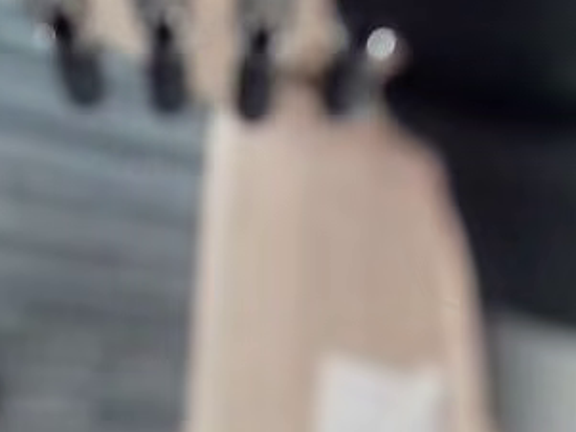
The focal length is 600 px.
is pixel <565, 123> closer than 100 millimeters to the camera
yes
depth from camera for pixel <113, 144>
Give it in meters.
0.669 meters
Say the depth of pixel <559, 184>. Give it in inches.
2.8 inches
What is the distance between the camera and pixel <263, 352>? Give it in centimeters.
60.8 centimeters
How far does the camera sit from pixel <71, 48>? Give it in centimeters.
13.4 centimeters
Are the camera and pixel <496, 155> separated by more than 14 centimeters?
no
